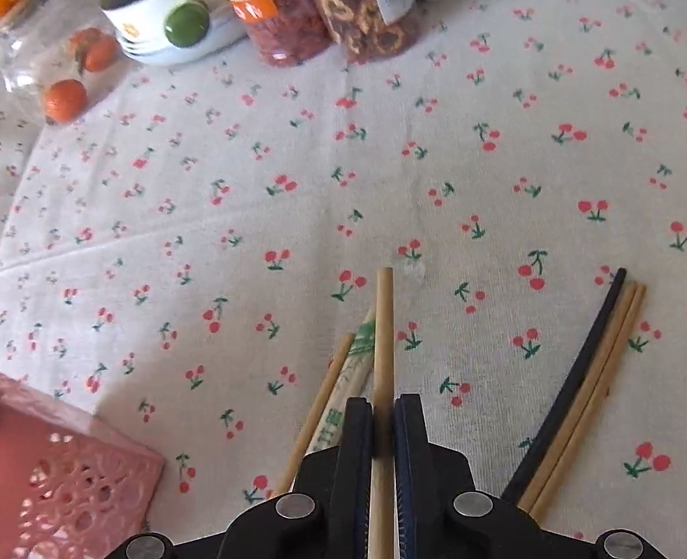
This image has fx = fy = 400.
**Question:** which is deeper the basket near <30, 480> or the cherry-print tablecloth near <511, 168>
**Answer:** The cherry-print tablecloth, it's more distant.

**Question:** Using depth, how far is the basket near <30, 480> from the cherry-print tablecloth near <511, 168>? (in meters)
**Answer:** Estimated: 0.247 m.

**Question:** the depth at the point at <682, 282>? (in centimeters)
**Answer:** Roughly 16.1 cm from the viewpoint.

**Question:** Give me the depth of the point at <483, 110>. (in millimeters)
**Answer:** The camera is 235 mm from the point at <483, 110>.

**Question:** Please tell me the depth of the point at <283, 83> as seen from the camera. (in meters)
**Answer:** I'd estimate 0.299 m.

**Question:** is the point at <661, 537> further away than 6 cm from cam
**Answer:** Yes.

